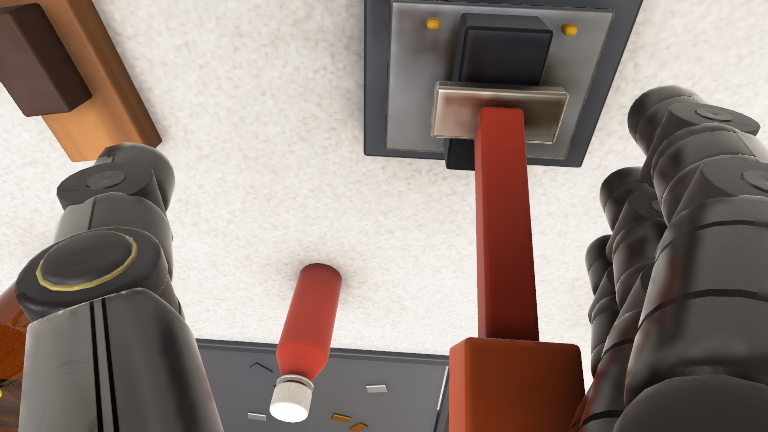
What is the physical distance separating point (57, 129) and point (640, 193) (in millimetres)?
308

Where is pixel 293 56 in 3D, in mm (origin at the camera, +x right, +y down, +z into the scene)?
(-51, -90, 238)

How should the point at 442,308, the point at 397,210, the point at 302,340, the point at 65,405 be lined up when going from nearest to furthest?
the point at 65,405, the point at 302,340, the point at 397,210, the point at 442,308

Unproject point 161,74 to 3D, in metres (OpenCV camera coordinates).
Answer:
(-0.131, -0.084, 0.249)

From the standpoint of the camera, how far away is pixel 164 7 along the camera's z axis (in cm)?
22.6

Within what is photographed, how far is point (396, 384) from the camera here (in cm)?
44.1

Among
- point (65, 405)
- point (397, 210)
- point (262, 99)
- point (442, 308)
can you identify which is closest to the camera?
point (65, 405)

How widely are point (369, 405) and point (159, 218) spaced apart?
409mm

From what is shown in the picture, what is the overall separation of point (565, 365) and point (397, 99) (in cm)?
14.4

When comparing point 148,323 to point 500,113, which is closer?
point 148,323

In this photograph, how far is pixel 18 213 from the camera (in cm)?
32.3

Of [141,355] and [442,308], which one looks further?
[442,308]

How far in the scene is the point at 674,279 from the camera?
6.5 centimetres

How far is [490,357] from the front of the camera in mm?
128

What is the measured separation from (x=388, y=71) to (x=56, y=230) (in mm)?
150

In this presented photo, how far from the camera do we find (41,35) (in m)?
0.209

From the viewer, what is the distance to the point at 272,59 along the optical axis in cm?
23.9

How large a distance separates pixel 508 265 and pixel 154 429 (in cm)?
11.7

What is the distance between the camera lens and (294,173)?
286 mm

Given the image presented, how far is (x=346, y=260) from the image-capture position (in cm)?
33.4

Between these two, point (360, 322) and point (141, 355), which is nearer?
point (141, 355)

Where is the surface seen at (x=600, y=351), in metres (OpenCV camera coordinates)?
(0.067, 0.042, 0.130)

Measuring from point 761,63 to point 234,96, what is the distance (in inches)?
11.61
